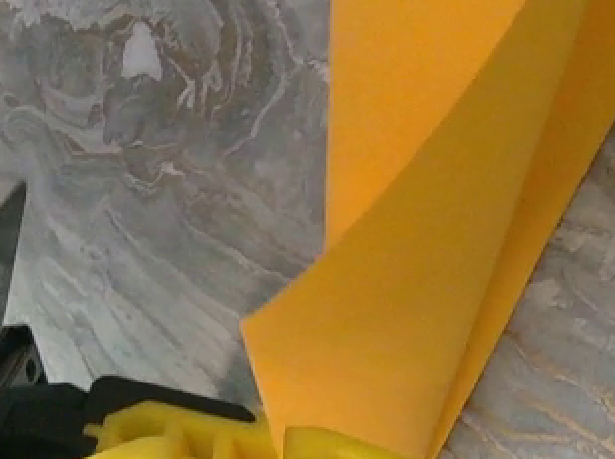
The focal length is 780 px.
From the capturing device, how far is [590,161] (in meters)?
0.14

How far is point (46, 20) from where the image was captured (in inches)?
10.64

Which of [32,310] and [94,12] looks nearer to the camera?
[94,12]

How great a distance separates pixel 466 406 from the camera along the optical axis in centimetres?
16.0

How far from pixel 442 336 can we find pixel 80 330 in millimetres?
157

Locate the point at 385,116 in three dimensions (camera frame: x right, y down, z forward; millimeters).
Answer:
(16, -23, 161)

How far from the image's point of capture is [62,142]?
26.8cm

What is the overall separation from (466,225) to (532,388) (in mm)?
32

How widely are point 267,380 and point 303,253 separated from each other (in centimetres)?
3.4

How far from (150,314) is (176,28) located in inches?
3.42

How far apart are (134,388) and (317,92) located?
0.269ft

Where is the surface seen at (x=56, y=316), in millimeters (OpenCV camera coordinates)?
(-93, 32, 282)

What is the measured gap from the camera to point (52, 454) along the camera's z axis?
0.537 ft

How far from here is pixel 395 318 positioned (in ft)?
0.51

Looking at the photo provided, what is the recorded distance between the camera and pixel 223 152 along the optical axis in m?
0.21

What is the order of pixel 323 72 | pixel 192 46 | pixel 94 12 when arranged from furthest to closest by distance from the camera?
1. pixel 94 12
2. pixel 192 46
3. pixel 323 72

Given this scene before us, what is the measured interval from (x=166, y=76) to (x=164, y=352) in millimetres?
82

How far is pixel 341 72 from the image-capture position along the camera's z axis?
167 mm

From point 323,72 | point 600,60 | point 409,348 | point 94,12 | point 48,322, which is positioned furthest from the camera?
point 48,322

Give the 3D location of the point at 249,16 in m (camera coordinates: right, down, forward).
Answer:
(-0.015, -0.054, 0.194)

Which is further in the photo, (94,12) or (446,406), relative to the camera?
(94,12)

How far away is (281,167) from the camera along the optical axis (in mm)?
190
